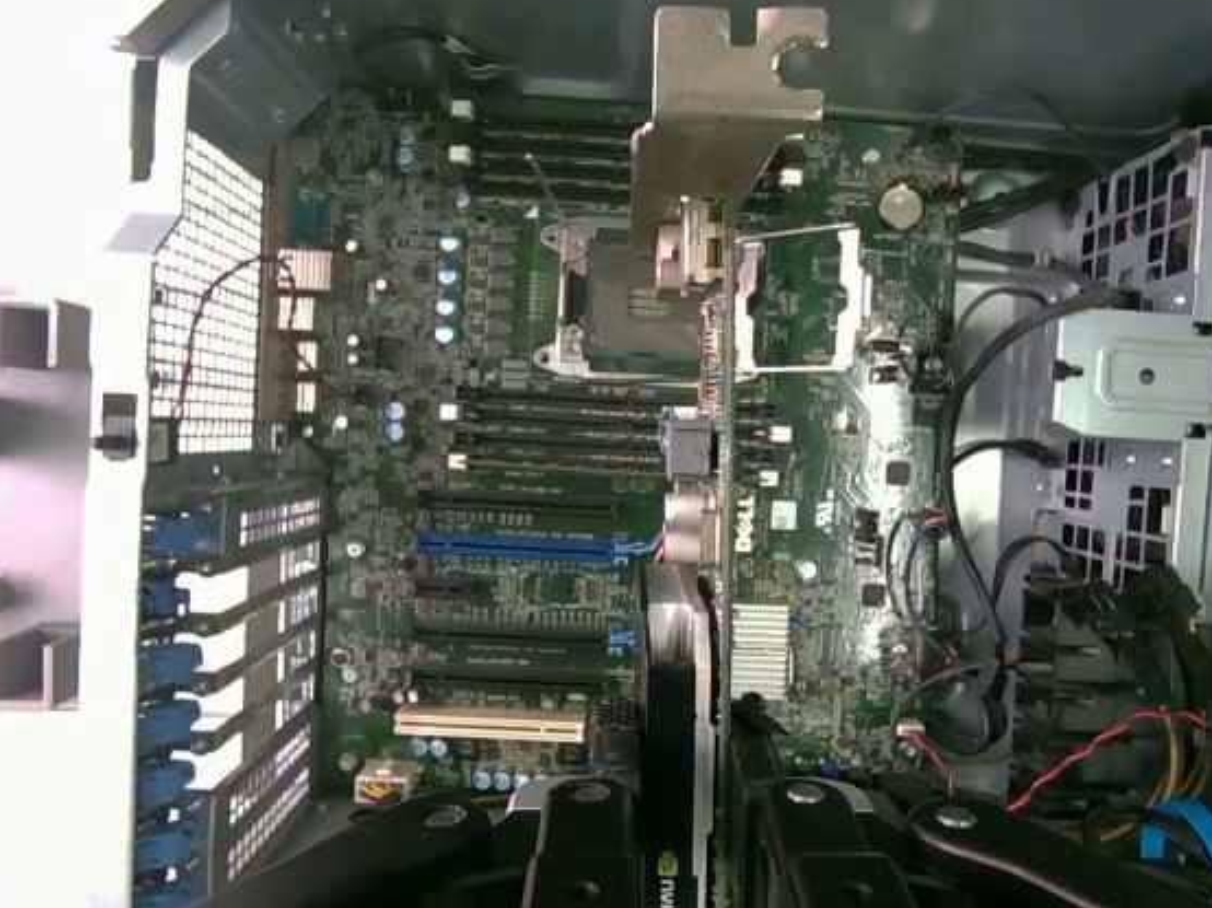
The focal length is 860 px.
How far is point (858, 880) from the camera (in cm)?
8.4
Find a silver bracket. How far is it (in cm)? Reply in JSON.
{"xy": [1149, 379], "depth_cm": 32.5}
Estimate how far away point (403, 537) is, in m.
0.398
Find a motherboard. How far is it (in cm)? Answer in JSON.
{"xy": [497, 357], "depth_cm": 39.5}
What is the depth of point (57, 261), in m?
0.407
